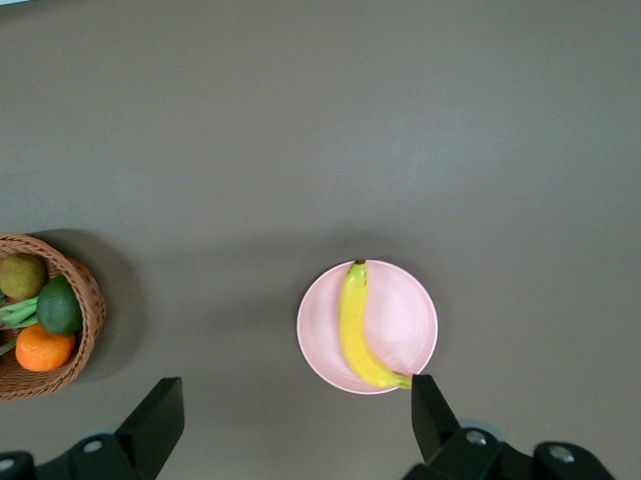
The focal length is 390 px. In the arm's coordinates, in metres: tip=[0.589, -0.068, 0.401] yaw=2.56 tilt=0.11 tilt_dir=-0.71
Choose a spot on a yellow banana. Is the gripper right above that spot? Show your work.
Yellow banana: pixel (362, 359)
Where the gripper would land: (342, 254)
Offset right in the image ≈ 0.028 m
Offset up in the image ≈ -0.147 m
Image right, in the arm's axes = (cos(yaw), sin(yaw)) = (cos(2.56), sin(2.56)) = (-0.836, 0.549)
Image up, in the arm's axes = (-sin(yaw), cos(yaw)) = (-0.549, -0.836)
Move = offset right × image right + offset up × image up = 0.028 × (-0.836, 0.549) + (-0.147) × (-0.549, -0.836) = (0.057, 0.138) m
Goal = tip + move = (0.589, -0.068) + (0.057, 0.138) = (0.646, 0.070) m
Distance to move = √(0.057² + 0.138²) = 0.149 m
Lined up (within 0.02 m)? 0.149 ≥ 0.02, so no
